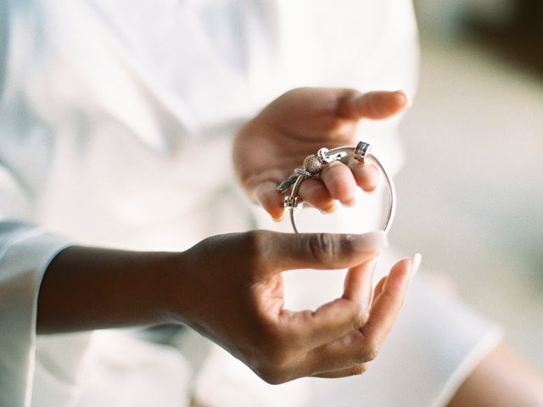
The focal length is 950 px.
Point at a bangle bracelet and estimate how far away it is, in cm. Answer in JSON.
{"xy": [320, 164], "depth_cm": 54.1}
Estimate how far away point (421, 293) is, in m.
0.676
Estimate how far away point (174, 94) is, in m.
0.615
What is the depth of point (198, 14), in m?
0.613
